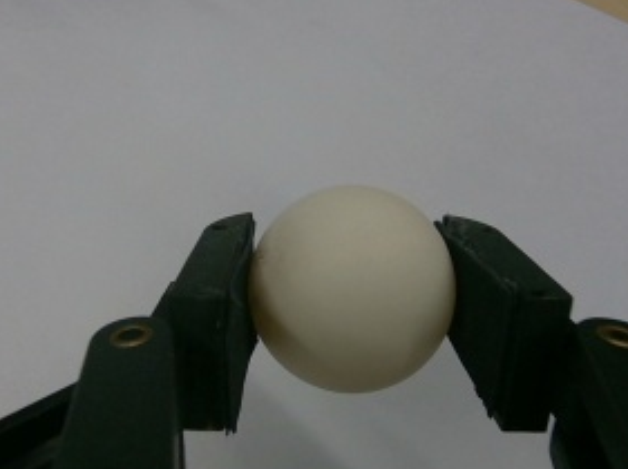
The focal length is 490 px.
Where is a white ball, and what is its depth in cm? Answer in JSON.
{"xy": [351, 284], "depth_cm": 7.9}
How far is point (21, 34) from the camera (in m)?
0.244
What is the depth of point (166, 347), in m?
0.066
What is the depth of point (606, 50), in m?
0.269
